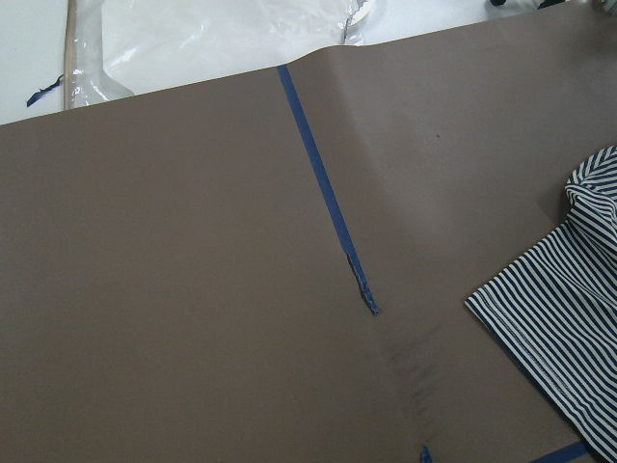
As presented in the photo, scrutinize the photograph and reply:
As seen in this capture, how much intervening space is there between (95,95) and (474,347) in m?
0.456

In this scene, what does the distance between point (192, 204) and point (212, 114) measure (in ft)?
0.298

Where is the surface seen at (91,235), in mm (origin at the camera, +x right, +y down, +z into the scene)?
(-180, 1, 370)

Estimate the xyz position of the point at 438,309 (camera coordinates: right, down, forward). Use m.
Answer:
(0.107, 0.062, 0.372)

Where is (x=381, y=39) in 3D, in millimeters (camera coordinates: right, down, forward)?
(88, -238, 548)

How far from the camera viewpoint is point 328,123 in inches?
16.61

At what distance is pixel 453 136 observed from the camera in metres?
0.428

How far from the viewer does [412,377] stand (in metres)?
0.352

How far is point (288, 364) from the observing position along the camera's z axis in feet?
1.143

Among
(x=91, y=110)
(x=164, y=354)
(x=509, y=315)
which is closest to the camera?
(x=164, y=354)

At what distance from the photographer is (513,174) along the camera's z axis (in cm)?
42.0

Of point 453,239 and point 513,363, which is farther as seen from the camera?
point 453,239

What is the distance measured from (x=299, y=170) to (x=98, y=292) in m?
0.195

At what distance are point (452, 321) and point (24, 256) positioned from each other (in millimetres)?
351

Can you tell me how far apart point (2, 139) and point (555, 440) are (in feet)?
1.713

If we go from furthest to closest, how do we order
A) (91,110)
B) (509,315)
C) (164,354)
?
(91,110)
(509,315)
(164,354)

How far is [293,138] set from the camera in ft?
1.359

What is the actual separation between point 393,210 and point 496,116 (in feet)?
0.493

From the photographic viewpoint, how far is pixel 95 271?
0.360 metres

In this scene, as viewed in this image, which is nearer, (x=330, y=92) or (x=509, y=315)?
(x=509, y=315)

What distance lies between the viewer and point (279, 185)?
0.397m

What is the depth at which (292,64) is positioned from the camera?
44.0 cm

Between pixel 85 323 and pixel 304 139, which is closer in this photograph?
pixel 85 323
